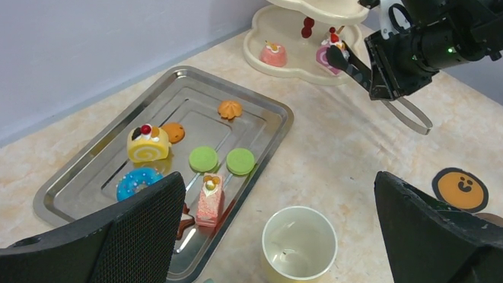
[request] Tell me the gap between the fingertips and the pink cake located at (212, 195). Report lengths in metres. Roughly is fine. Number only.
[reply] 0.31
